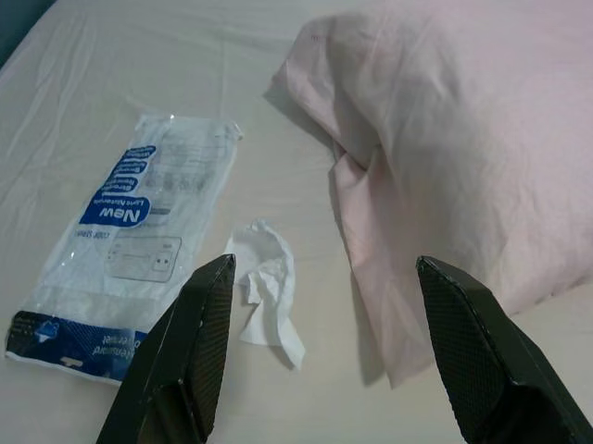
**Question:** Is it the case that the spot at 293,412 lies farther from the camera than the spot at 440,277? Return JSON.
**Answer:** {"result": true}

**Question:** which one closer to camera, the spot at 532,16 or the spot at 520,120? Return JSON.
**Answer:** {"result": "spot at 520,120"}

**Question:** What depth does the camera see the tissue at pixel 267,291 at? Answer in millimetres. Return JSON.
**Answer:** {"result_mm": 339}

**Question:** how far is it the spot at 574,253 to the tissue at pixel 267,291
Answer in millimetres. Return JSON.
**Answer:** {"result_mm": 234}

**Question:** If I'm looking through this camera, how far away is the spot at 510,92? Answer in millimetres. Return JSON.
**Answer:** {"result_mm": 300}

**Question:** Tell me how far into the scene the spot at 485,129 sits, measured from the camera. Answer in millimetres. Return JSON.
**Answer:** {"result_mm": 288}

